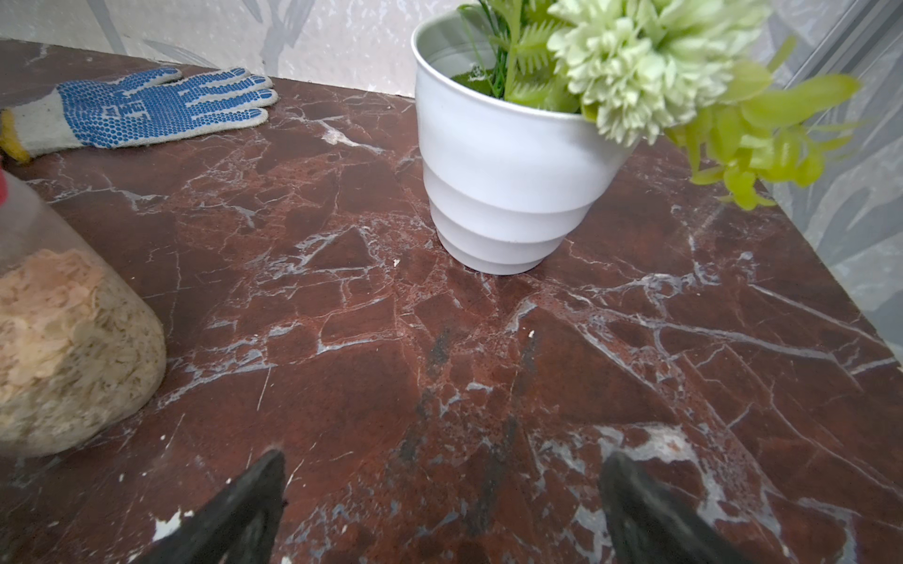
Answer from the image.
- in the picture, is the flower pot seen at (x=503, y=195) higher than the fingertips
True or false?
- True.
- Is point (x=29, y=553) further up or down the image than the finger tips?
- In the image, point (x=29, y=553) appears further down.
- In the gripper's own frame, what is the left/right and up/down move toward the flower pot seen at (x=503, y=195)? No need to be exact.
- It's 3 centimeters right and 5 centimeters up in the gripper's frame.
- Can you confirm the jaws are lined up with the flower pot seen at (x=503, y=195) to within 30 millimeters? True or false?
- False
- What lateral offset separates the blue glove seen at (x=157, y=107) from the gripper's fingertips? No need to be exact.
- Probably 28 centimeters left.
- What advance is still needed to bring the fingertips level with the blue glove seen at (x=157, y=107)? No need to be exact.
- Something like 29 centimeters.
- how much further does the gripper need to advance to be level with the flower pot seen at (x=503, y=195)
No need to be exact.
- Looks like 10 centimeters.
